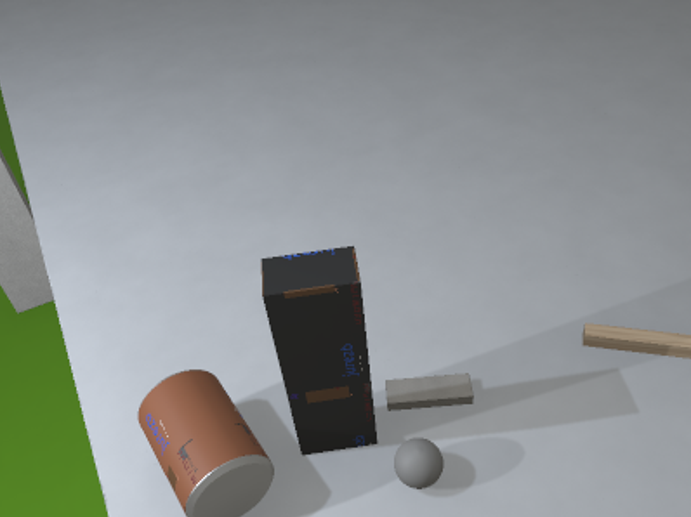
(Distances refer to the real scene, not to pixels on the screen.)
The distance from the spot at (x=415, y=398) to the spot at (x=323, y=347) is 15 cm.
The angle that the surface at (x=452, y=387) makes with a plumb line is 89°.
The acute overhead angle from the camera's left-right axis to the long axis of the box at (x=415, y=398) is 2°.
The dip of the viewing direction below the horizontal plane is 43°.
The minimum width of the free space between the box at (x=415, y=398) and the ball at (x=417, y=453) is 5 cm.
